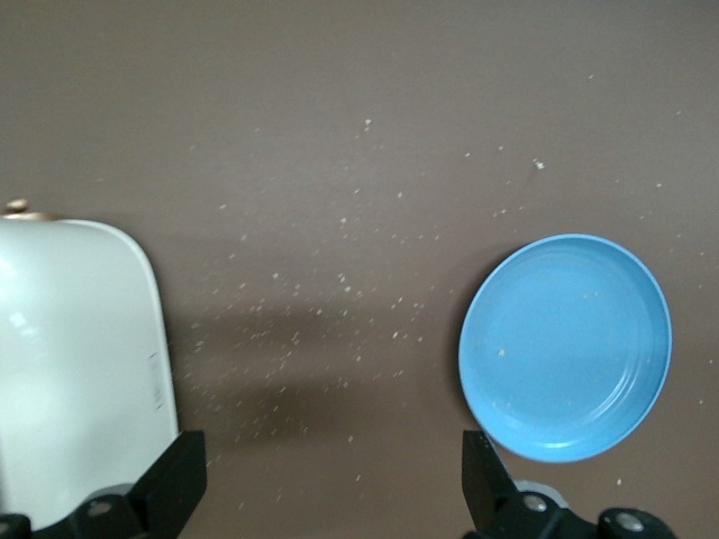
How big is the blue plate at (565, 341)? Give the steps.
Physical span ≈ 19.8 cm
Edge pixels: (565, 235), (565, 460)
Span in the image = 460 − 235 = 225 px
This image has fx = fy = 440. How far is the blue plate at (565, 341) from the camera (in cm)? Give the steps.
Depth = focal length × physical span ÷ span in the image = 440 × 19.8 ÷ 225 = 38.7 cm
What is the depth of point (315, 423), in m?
0.365
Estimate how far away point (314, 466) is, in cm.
36.7
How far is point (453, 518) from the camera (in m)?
0.392
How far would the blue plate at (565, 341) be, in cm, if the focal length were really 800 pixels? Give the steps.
Depth = focal length × physical span ÷ span in the image = 800 × 19.8 ÷ 225 = 70.4 cm
